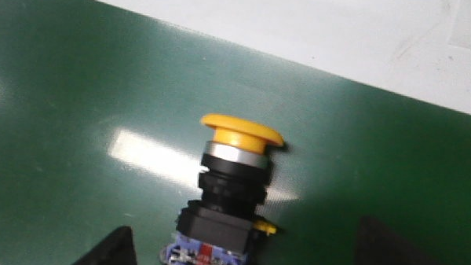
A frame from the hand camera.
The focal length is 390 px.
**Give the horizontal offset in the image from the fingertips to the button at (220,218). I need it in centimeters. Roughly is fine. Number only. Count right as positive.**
-1

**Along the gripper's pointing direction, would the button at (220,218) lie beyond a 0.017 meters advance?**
yes

